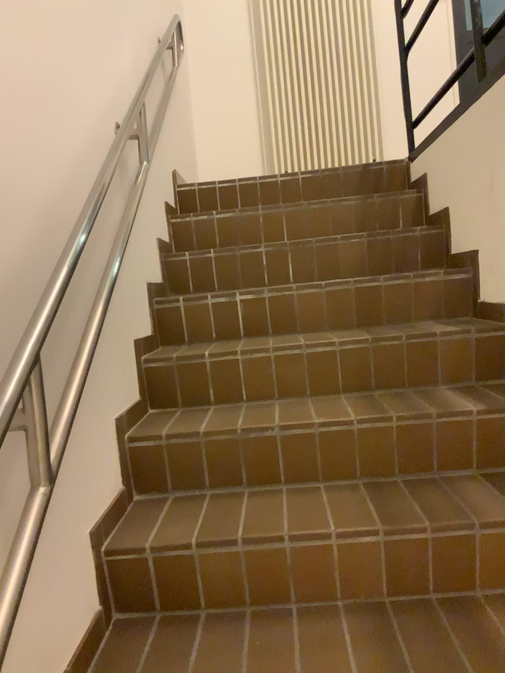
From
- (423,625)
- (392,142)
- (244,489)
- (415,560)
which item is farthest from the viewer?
(392,142)

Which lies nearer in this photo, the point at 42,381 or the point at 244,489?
the point at 42,381

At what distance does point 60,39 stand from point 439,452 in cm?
142

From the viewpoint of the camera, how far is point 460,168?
2.02 metres

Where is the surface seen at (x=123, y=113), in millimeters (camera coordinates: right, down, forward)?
(-444, -752, 1950)

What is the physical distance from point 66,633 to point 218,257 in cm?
158

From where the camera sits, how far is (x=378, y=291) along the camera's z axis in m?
2.05

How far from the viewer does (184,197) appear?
289 cm

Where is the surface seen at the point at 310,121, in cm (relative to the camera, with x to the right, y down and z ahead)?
(41, -144, 388)

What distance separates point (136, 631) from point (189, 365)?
0.81 meters

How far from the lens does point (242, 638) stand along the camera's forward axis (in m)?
1.18

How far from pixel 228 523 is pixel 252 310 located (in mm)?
931

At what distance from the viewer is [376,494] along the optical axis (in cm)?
141

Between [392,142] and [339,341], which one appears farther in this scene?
[392,142]

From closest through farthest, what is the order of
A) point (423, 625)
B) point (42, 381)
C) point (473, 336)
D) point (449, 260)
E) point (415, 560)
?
point (42, 381) → point (423, 625) → point (415, 560) → point (473, 336) → point (449, 260)

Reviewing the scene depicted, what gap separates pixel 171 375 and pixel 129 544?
2.04 feet

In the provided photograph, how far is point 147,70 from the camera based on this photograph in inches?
95.0

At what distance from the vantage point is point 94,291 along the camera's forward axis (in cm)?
137

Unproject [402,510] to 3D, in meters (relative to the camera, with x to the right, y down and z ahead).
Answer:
(0.36, 0.43, 1.32)

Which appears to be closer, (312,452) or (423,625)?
(423,625)

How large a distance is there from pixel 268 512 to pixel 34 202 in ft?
2.86

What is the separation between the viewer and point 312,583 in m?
1.28

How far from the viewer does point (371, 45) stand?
12.3 ft
